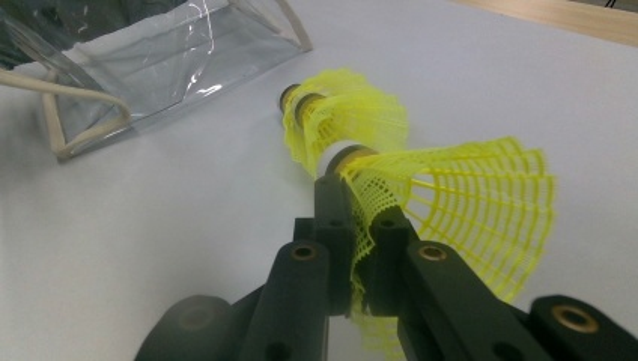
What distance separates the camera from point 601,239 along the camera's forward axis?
158 millimetres

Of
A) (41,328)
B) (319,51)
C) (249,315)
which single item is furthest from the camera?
(319,51)

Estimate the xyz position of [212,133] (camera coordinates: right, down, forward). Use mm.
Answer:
(-84, -38, 261)

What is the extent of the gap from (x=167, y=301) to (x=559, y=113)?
26.7 centimetres

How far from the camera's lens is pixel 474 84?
9.80 inches

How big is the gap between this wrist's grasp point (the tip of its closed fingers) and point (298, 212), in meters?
0.088

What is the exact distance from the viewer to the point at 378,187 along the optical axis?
101 millimetres

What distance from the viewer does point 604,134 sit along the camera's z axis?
7.80 inches

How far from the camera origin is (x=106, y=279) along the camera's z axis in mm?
188

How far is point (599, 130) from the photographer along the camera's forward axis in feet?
0.659

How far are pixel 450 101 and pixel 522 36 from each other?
0.110 meters

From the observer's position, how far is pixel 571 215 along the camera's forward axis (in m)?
0.168

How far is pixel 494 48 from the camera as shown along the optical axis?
27.6 cm

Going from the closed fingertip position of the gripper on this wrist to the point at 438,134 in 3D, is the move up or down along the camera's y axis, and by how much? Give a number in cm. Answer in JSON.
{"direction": "up", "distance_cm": 4.0}

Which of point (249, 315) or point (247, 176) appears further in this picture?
point (247, 176)

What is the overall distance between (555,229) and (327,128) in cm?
12.9

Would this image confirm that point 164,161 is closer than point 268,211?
No

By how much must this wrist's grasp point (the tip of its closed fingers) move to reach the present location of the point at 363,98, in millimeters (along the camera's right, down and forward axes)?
(17, -55, 73)

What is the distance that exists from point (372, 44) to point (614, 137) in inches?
7.96

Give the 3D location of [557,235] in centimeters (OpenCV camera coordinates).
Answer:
(12.0, 2.7, 16.2)

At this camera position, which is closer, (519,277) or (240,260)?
(519,277)

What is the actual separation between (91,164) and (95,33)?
0.280 metres

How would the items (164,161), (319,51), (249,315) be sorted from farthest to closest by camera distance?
(319,51) → (164,161) → (249,315)

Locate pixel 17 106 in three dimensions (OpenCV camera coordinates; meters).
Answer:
(-0.319, -0.080, 0.345)

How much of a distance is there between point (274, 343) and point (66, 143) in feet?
1.001

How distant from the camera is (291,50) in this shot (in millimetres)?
327

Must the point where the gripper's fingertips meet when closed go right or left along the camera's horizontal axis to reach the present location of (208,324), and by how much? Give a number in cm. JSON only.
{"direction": "left", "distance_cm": 2.8}
